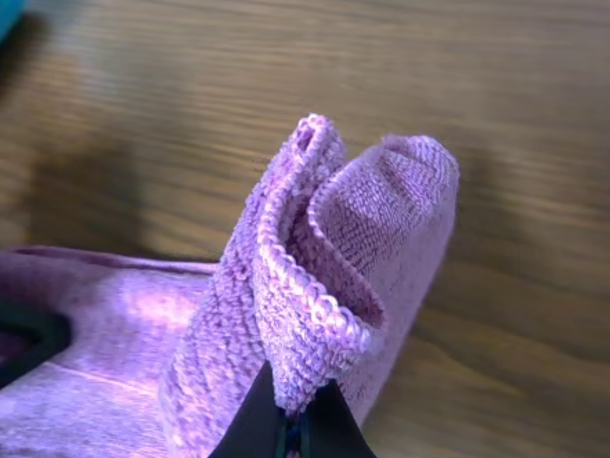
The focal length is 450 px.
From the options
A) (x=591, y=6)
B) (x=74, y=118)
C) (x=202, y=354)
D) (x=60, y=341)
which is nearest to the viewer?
(x=202, y=354)

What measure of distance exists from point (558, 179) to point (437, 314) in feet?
0.281

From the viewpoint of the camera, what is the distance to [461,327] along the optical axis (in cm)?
19.2

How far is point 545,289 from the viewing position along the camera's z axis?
19.2 cm

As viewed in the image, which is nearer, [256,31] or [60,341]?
[60,341]

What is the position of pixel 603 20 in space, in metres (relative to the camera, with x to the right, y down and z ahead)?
(0.157, -0.110, 0.238)

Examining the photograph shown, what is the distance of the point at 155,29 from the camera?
11.68 inches

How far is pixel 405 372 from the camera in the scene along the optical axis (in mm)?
189

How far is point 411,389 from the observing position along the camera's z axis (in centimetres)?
18.6

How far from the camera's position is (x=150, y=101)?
272 mm

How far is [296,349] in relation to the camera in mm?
80

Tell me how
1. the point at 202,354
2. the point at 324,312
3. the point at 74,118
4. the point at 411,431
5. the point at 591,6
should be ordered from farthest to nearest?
the point at 74,118
the point at 591,6
the point at 411,431
the point at 202,354
the point at 324,312

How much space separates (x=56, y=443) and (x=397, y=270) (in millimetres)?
170

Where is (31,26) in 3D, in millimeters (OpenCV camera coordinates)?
(-202, -149, 322)

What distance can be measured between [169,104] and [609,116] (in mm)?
234

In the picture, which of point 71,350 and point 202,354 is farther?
point 71,350

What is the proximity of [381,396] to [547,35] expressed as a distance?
0.673 ft

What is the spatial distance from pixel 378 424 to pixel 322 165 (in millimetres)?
114

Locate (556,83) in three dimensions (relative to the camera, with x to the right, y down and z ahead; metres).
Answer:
(0.127, -0.073, 0.229)

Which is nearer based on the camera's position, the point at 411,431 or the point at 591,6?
the point at 411,431

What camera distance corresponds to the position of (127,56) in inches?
11.49

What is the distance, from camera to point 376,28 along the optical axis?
0.263m

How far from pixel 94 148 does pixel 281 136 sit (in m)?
0.116
